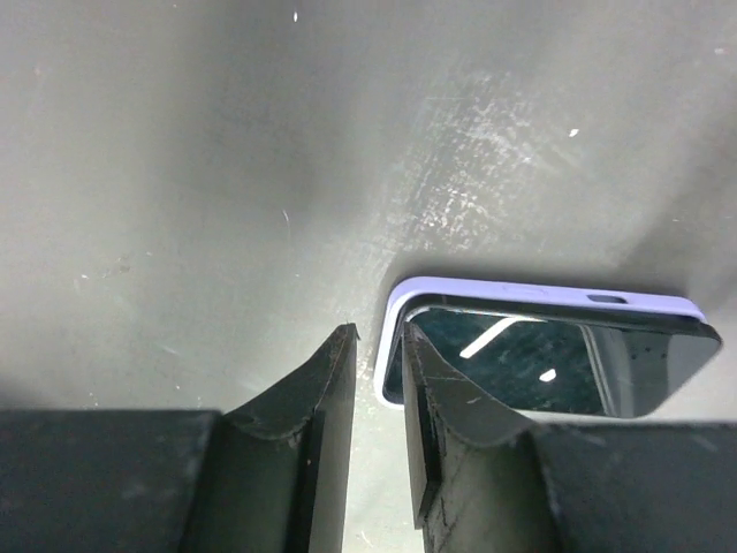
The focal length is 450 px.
Question: Is the surface at (592, 74) more than 0.3 m from where the picture was taken?
Answer: No

Question: Is it the case that the surface at (580, 23) is closer to the camera than the surface at (234, 260)?
Answer: Yes

Question: Range to the surface at (438, 262)? (Unit: m)
Answer: Maybe 0.192 m.

Question: What's the depth to the surface at (192, 376)? (Unit: m)
Answer: That's 0.221 m.

